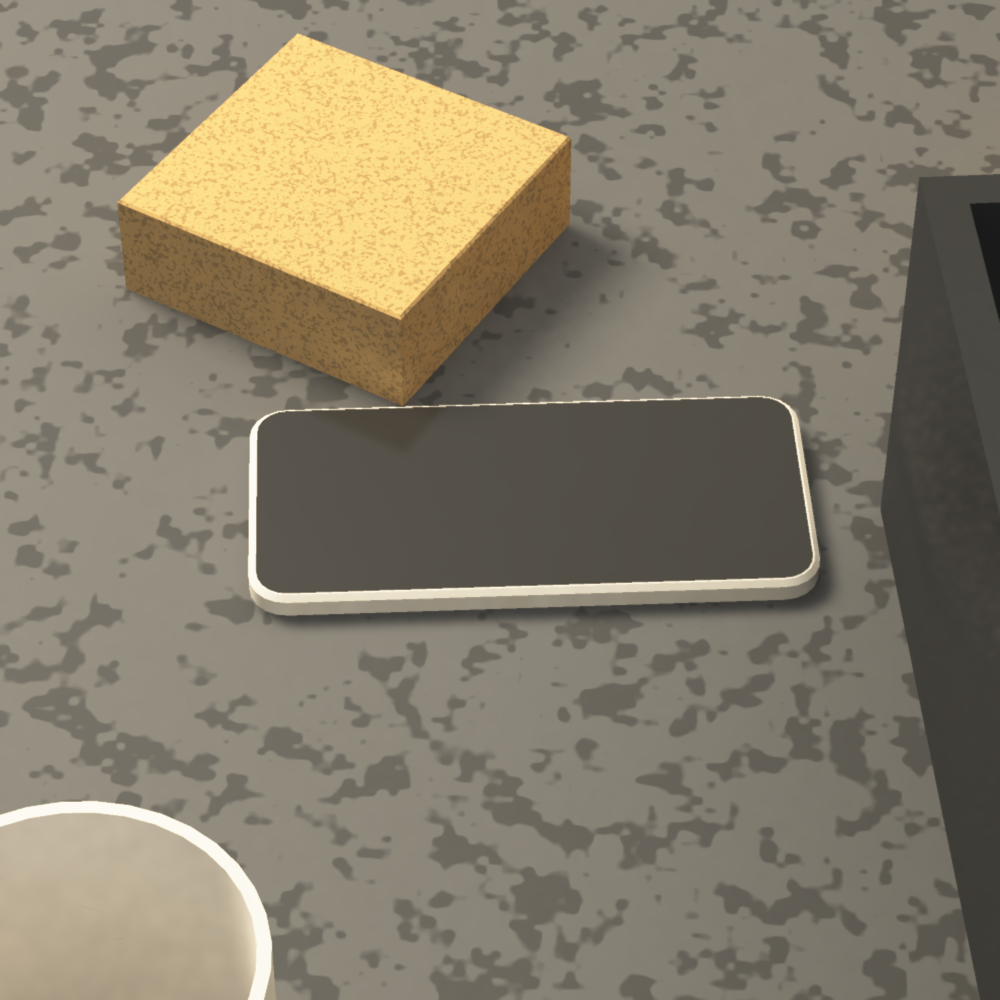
The camera depth at the box at (347, 216) is 0.969 m.
Straight-line distance, the phone at (529, 506) to the box at (347, 216): 0.109 m.
A straight line from point (218, 62) to point (200, 190) would be 0.112 m long.
The phone at (529, 506) appears at a camera distance of 0.923 m.
Out of point (948, 549) and point (218, 62), closest to the camera is point (948, 549).
